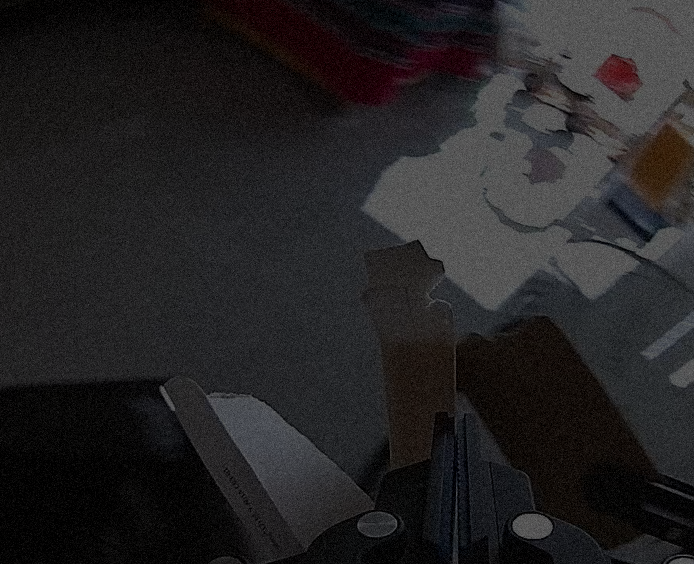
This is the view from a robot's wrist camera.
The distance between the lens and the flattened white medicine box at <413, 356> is one hundred forty-two millimetres.
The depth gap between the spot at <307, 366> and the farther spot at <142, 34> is four hundred eighty-seven millimetres.
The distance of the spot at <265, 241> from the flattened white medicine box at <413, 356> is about eight hundred twenty-six millimetres.
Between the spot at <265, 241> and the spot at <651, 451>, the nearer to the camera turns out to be the spot at <651, 451>.
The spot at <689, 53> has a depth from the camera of two thousand three hundred ninety-four millimetres.
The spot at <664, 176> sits two thousand three hundred twenty-seven millimetres from the camera.
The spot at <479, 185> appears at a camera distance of one thousand five hundred fifty-one millimetres.
